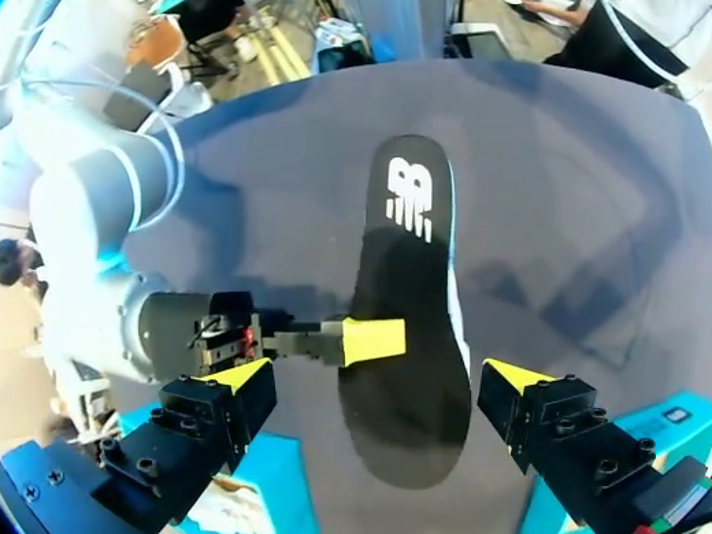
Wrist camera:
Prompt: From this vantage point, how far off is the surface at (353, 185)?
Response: ~41.8 centimetres

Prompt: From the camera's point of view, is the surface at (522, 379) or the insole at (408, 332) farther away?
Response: The insole at (408, 332)

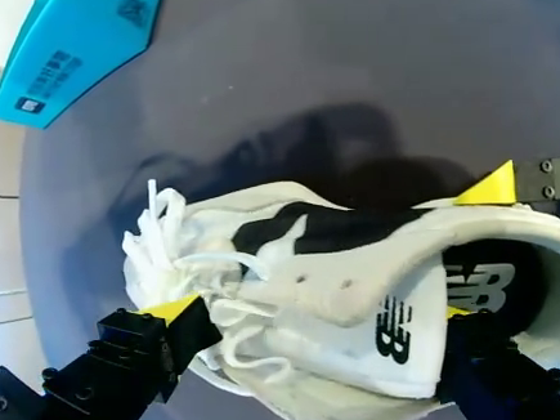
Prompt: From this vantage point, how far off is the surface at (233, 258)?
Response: ~10.9 centimetres

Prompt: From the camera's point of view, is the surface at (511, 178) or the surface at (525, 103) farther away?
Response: The surface at (525, 103)

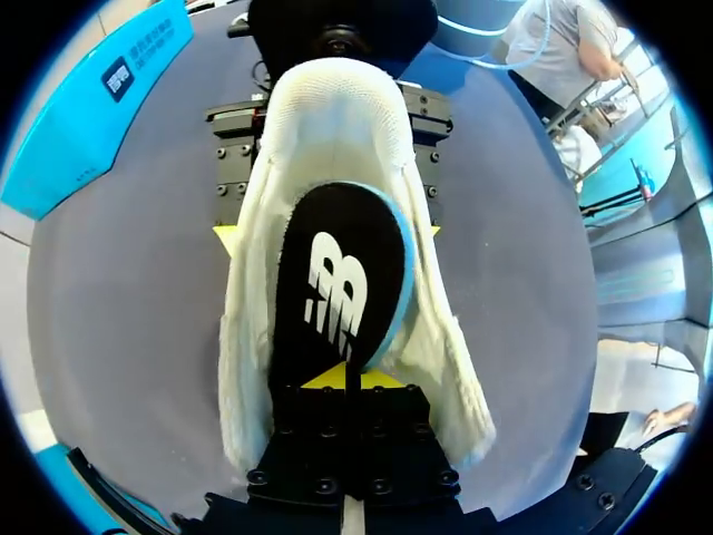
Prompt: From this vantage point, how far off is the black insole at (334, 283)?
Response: ~9.5 centimetres

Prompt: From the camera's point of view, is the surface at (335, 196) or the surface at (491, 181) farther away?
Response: The surface at (491, 181)

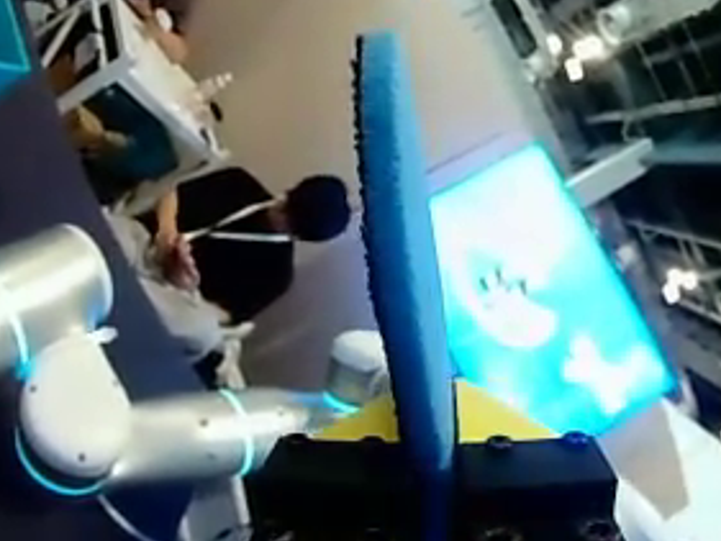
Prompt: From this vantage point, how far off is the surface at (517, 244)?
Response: ~178.6 centimetres

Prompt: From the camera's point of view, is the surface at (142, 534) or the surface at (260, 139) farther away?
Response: The surface at (260, 139)

